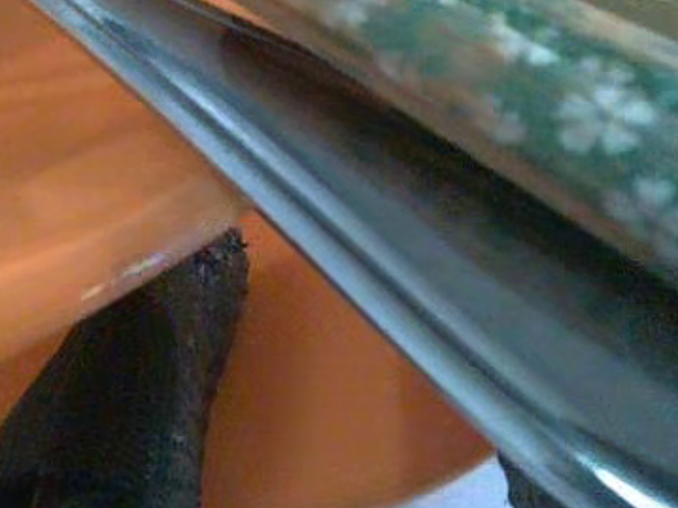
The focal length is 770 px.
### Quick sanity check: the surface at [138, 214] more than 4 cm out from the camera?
Yes.

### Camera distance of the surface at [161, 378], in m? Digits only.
0.066

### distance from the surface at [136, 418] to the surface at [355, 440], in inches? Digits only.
1.3

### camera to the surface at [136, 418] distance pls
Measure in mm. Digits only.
63

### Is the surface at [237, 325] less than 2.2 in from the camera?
No.

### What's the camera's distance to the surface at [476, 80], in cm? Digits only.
5.5

